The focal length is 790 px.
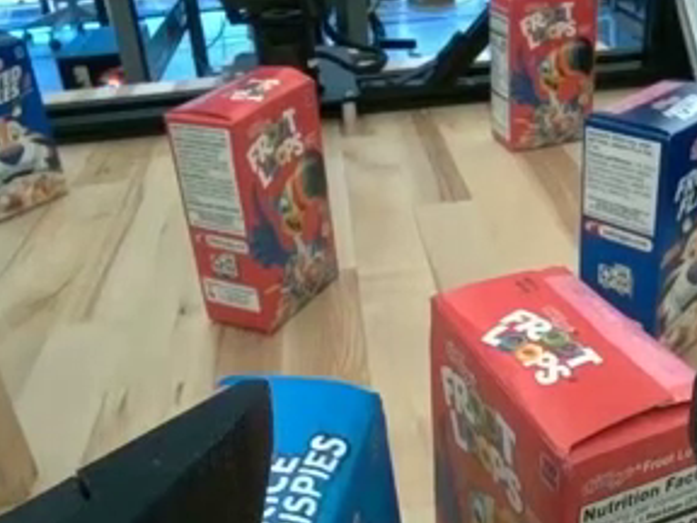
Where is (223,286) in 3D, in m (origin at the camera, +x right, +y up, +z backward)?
(-0.068, -0.014, -0.438)

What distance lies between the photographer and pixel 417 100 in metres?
0.78

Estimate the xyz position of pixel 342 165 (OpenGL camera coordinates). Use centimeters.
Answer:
(-0.4, 7.9, -65.8)

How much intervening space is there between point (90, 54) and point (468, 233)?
8.391ft

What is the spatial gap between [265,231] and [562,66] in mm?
333

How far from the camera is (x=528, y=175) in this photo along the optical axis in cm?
60.8

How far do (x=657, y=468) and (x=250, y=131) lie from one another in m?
0.28

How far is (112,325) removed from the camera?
46.7 cm

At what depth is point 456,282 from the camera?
47.3cm

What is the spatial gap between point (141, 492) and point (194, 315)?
0.40 m

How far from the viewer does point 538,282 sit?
216mm

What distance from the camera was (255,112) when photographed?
39.8 cm

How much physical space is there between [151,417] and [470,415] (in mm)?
224

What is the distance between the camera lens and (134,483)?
7.5cm

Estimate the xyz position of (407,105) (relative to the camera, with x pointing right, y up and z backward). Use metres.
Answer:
(0.060, 0.155, -0.781)

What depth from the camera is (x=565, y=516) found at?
167 mm

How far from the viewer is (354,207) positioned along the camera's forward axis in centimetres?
58.5

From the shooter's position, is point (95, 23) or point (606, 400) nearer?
point (606, 400)

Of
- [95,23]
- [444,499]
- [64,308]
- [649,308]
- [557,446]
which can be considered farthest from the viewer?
[95,23]

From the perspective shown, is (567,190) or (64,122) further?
(64,122)

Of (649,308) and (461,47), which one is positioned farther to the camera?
(461,47)

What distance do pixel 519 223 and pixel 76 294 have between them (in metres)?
0.29

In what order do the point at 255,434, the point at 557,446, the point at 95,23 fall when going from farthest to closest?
the point at 95,23, the point at 557,446, the point at 255,434
